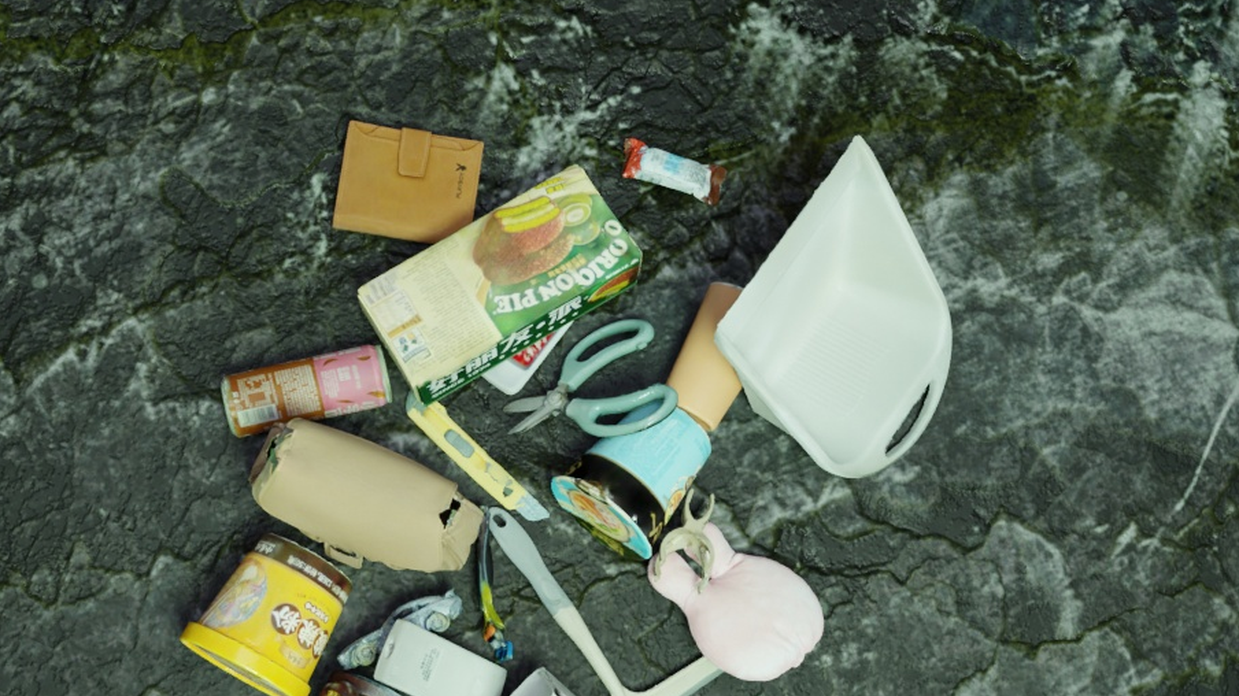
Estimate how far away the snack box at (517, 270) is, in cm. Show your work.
Edges: (388, 354), (615, 216)
Actual span across the view: about 24.3 cm
Apparent span = sqrt((615 - 388)^2 + (354 - 216)^2) = 266 px
Focal length: about 1260 px
Distance = focal length * actual span / apparent span = 1260 * 24.3 / 266 = 115.1 cm
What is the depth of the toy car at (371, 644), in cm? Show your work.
Edges: (337, 658), (462, 601)
Actual span across the view: about 12.2 cm
Apparent span = sqrt((462 - 337)^2 + (658 - 601)^2) = 137 px
Distance = focal length * actual span / apparent span = 1260 * 12.2 / 137 = 112.2 cm
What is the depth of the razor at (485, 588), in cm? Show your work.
Edges: (483, 513), (509, 660)
Actual span across the view: about 13.3 cm
Apparent span = sqrt((509 - 483)^2 + (660 - 513)^2) = 149 px
Distance = focal length * actual span / apparent span = 1260 * 13.3 / 149 = 112.5 cm
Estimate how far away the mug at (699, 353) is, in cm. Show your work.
Edges: (741, 289), (686, 412)
Actual span across the view: about 12.6 cm
Apparent span = sqrt((741 - 686)^2 + (412 - 289)^2) = 135 px
Distance = focal length * actual span / apparent span = 1260 * 12.6 / 135 = 117.6 cm
